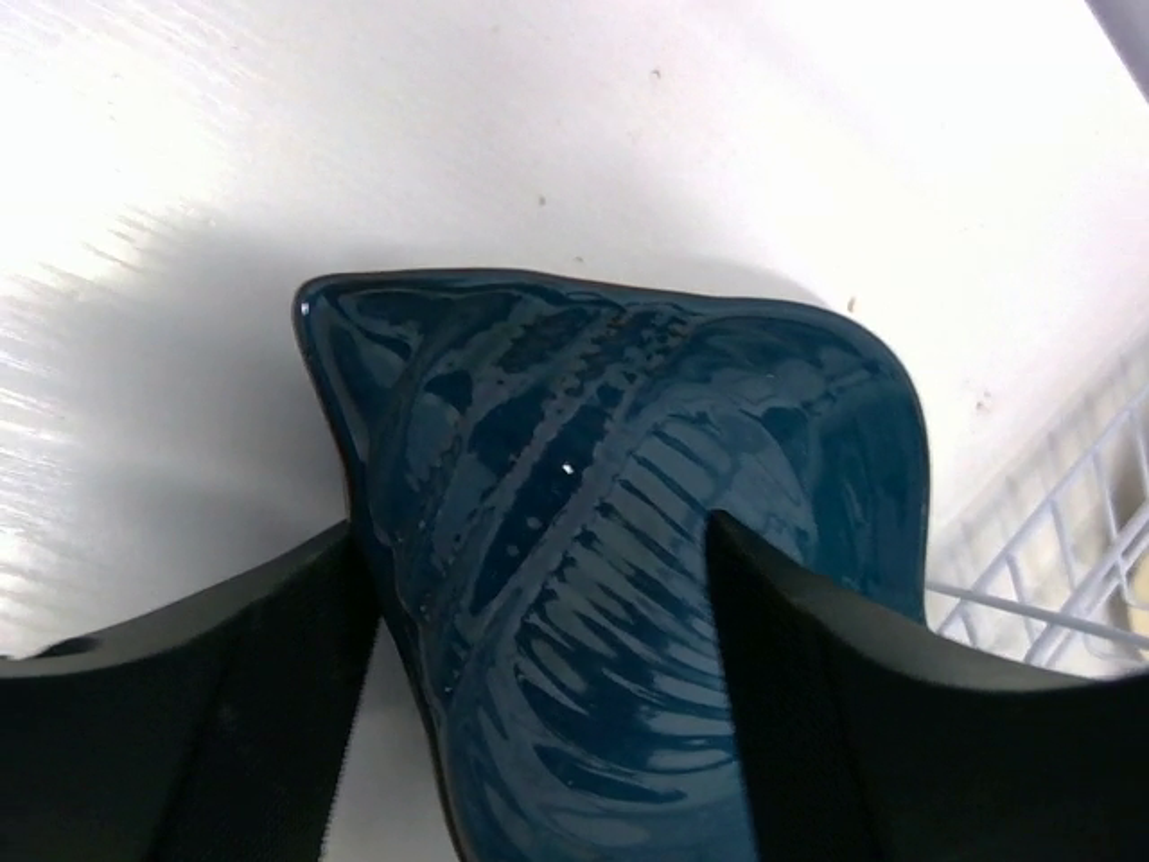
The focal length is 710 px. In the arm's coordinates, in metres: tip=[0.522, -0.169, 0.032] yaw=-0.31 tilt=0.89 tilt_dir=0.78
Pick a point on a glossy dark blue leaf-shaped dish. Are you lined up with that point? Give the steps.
Glossy dark blue leaf-shaped dish: at (544, 431)
Spot straight below the gripper: (543, 519)
Gap right in the image ≈ -0.001 m
Gap up in the image ≈ 0.020 m
Image right, in the arm's axes = (cos(yaw), sin(yaw)) = (cos(-0.31), sin(-0.31)) = (0.952, -0.305)
Image up, in the arm's axes = (-sin(yaw), cos(yaw)) = (0.305, 0.952)
Move = gap right * image right + gap up * image up = -0.001 * (0.952, -0.305) + 0.020 * (0.305, 0.952) = (0.005, 0.019) m
New position = tip + move = (0.522, -0.169) + (0.005, 0.019) = (0.527, -0.150) m
Distance to move = sqrt(0.005^2 + 0.019^2) = 0.01965 m
Lined up (within 0.02 m)? 0.01965 < 0.02, so yes
